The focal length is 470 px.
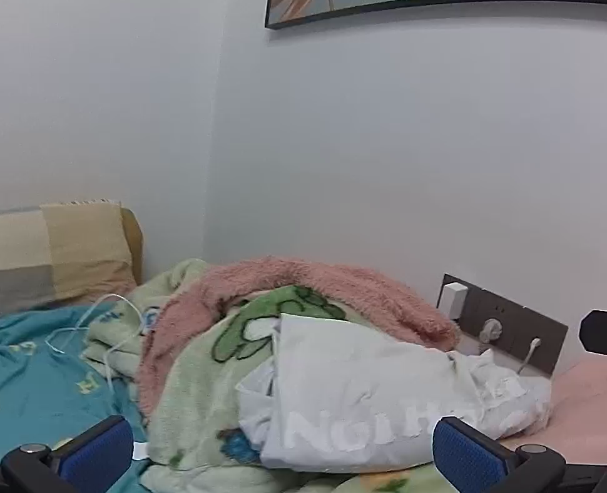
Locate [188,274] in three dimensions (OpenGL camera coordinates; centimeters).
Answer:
(-26.5, -6.3, -106.1)

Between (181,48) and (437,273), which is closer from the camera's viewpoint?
(437,273)

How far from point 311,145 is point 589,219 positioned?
25.82 inches

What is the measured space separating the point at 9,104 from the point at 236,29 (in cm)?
72.2

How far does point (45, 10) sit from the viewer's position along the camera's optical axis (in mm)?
1119

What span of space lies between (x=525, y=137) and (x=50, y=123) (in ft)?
4.068

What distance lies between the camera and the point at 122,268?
1.276 m

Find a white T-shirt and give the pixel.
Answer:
(366, 404)

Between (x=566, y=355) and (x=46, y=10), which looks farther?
(x=46, y=10)

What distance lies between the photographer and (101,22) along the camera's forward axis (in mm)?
1236

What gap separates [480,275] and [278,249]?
0.584 metres

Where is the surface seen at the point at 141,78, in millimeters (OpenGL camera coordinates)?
(-502, 547, -1359)

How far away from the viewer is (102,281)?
3.848ft

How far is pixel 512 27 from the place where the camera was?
25.94 inches

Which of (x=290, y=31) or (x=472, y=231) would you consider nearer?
(x=472, y=231)

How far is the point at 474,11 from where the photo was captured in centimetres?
71.4

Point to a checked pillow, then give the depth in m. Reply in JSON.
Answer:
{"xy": [5, 261], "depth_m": 1.014}

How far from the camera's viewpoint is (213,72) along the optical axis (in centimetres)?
148.0

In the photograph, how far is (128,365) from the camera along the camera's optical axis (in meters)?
0.786
